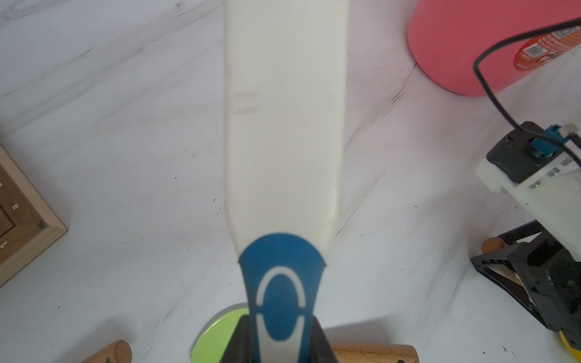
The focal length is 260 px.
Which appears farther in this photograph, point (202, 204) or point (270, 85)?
point (202, 204)

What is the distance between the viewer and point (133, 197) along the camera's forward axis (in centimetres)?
26.0

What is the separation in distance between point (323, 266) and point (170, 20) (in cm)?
37.5

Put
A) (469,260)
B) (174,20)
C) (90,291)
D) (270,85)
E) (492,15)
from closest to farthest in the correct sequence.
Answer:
(270,85) < (90,291) < (492,15) < (469,260) < (174,20)

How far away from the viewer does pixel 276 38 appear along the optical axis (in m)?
0.061

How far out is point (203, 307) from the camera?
0.241 m

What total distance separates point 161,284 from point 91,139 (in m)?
0.163

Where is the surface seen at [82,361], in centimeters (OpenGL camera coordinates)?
(-16.1, -13.1, -19.5)

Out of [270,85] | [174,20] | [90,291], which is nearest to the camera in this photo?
[270,85]

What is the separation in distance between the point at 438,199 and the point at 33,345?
0.414 m

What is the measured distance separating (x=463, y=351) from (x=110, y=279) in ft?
1.128

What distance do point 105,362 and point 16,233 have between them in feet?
0.417

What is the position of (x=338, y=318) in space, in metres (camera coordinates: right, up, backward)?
(0.045, -0.124, -0.256)

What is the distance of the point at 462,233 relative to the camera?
30.1 cm

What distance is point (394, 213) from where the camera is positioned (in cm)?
29.6

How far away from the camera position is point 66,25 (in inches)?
12.06

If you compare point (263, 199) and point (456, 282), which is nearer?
point (263, 199)

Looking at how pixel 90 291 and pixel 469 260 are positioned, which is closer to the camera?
pixel 90 291

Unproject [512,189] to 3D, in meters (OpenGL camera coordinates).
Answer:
(0.164, -0.005, -0.203)

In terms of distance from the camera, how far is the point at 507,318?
28.1 cm

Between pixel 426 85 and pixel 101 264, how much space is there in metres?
0.419

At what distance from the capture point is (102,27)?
1.026ft

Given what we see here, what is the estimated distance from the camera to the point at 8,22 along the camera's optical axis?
11.67 inches
